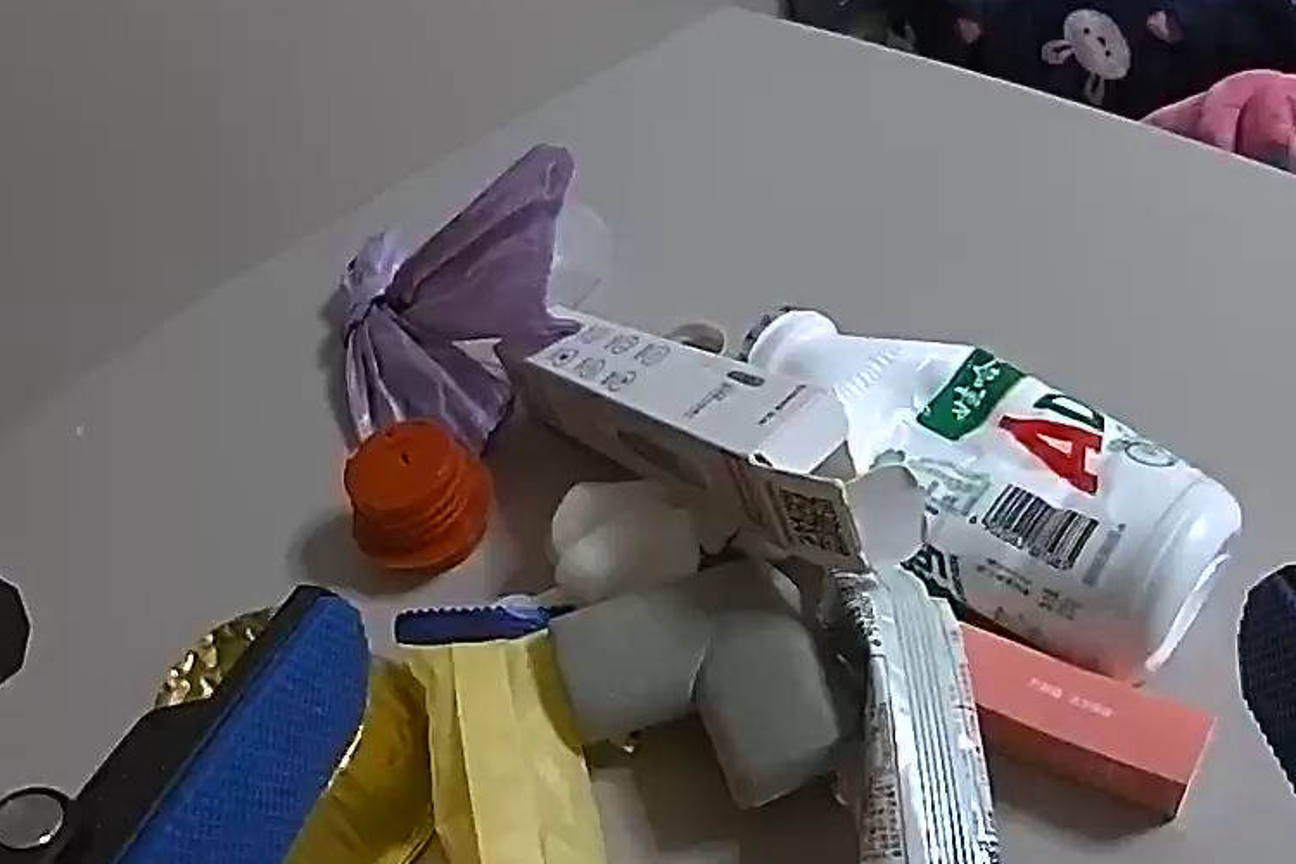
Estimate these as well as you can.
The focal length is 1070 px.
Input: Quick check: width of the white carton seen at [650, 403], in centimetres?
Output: Approximately 3.2 centimetres.
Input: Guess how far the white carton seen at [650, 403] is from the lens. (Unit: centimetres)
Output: Roughly 26.4 centimetres.
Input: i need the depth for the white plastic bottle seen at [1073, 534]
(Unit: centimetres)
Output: The camera is 22.9 centimetres from the white plastic bottle seen at [1073, 534].
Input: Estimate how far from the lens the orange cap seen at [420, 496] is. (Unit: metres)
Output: Looks like 0.273 metres.
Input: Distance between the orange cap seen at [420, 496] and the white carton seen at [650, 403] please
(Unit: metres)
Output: It's about 0.072 metres.
